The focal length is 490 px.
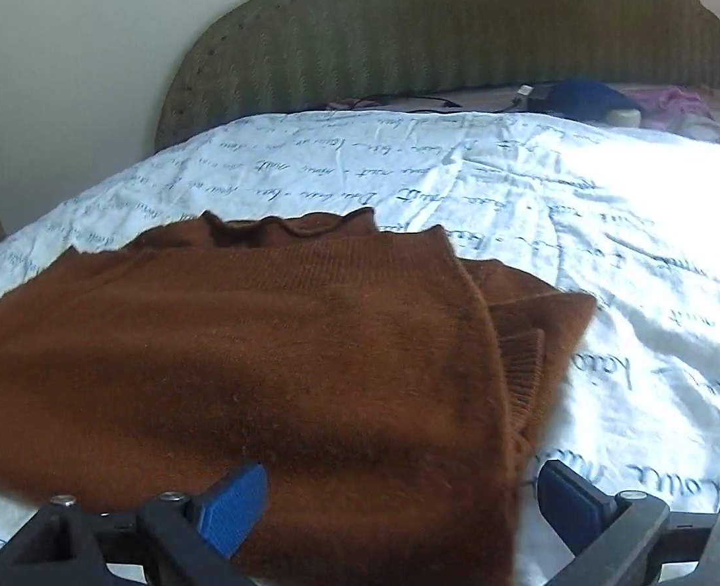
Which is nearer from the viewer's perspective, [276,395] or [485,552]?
[485,552]

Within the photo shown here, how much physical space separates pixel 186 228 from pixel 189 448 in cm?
25.5

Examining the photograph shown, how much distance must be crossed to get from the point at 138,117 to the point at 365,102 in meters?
0.553

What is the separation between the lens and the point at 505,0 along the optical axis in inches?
44.73

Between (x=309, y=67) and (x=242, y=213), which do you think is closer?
(x=242, y=213)

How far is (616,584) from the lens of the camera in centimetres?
5.7

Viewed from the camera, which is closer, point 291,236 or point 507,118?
point 291,236

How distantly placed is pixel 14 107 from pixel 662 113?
144.8 cm

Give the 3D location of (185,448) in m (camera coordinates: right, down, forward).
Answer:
(-0.079, 0.067, 0.204)

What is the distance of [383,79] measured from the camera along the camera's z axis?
45.60 inches

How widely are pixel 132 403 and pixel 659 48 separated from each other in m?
1.825

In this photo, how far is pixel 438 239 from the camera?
0.342 meters

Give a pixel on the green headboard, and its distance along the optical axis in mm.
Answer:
(456, 16), 1125 mm

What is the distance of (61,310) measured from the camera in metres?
0.333

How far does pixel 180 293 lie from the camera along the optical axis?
327 millimetres

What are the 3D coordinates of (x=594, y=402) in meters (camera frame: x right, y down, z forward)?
(0.104, 0.047, 0.197)

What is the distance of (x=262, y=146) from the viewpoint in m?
0.644

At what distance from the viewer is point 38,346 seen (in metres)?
0.283
